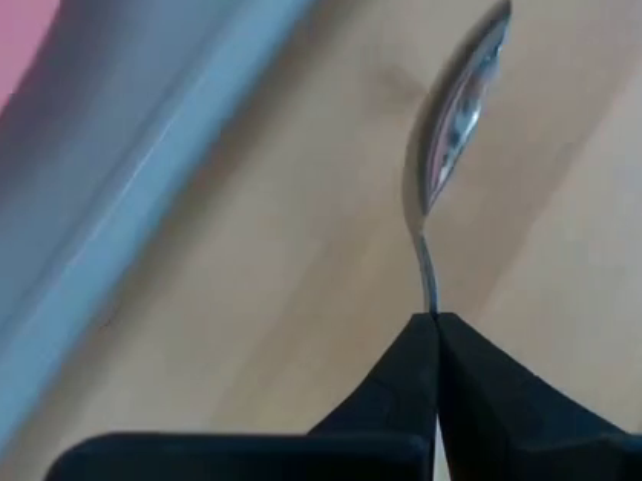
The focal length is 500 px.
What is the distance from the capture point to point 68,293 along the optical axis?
116 millimetres

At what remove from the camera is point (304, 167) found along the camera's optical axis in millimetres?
133

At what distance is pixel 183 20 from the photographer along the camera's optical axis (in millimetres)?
131

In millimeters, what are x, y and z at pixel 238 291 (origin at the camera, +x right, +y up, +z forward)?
(-21, -14, 135)

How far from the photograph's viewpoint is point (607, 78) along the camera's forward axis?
133 millimetres

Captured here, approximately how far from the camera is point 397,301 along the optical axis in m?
0.135

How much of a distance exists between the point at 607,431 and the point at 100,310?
118 millimetres

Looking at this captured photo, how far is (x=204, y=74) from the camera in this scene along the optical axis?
0.115 metres

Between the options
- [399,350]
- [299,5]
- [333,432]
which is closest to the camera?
[333,432]

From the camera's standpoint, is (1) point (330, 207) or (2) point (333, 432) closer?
(2) point (333, 432)

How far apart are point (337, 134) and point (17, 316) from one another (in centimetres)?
9.1

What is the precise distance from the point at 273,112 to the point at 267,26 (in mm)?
23

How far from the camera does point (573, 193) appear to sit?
0.134 metres

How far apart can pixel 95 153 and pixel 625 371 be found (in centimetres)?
15.7

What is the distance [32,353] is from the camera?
0.116 meters

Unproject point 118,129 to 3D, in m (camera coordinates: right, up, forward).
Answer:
(-0.050, 0.028, 0.131)

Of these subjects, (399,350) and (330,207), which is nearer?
(399,350)

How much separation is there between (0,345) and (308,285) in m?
0.076

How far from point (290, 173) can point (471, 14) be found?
0.066 m

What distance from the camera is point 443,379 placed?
8.5cm

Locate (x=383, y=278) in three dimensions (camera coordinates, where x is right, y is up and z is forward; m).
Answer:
(0.017, -0.010, 0.134)

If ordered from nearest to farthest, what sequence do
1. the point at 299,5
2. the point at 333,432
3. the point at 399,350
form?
the point at 333,432, the point at 399,350, the point at 299,5
